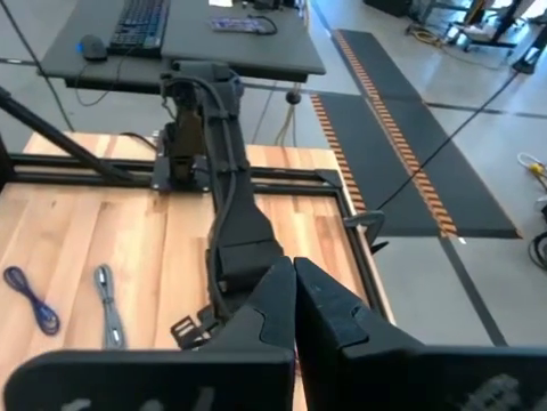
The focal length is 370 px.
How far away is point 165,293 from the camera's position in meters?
0.645

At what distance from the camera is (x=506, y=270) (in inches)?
81.01

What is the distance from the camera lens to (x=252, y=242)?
381 millimetres

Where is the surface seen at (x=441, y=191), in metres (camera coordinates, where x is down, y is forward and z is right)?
(-0.092, 2.447, 1.086)

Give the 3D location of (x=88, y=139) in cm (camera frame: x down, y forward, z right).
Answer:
(-15.9, 88.3, -45.0)

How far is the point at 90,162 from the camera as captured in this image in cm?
74.2

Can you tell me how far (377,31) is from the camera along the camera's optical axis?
14.411ft

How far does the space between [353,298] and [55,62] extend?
1.145 metres

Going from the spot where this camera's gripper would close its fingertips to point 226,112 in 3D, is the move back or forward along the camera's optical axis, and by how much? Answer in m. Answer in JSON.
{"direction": "forward", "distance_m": 0.305}

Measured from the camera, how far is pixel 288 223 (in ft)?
2.693

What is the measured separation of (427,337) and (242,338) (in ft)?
6.031

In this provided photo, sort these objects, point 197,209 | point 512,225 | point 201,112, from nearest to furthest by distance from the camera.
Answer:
point 201,112
point 197,209
point 512,225

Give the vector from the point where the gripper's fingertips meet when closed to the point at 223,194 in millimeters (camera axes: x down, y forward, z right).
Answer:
(-31, 283, -59)

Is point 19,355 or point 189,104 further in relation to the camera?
point 19,355

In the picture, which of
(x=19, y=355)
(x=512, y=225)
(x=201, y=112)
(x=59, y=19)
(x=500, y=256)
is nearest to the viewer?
(x=201, y=112)

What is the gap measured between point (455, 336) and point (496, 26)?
448.8 centimetres

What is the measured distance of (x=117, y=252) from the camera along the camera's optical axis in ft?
2.244

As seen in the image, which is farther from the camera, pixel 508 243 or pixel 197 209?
pixel 508 243

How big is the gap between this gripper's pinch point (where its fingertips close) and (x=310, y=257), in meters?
0.665

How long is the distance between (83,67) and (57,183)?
38.7 cm

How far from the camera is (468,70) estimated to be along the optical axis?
159.25 inches

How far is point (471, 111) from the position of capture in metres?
3.365

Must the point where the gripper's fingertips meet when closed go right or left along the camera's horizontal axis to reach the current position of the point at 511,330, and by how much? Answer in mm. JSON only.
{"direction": "right", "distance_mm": 1114}

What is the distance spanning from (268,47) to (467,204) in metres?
1.866

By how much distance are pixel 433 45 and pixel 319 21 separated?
4.469ft

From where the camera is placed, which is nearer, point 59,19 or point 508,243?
point 508,243

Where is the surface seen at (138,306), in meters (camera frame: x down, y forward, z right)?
(0.171, 0.620, -0.230)
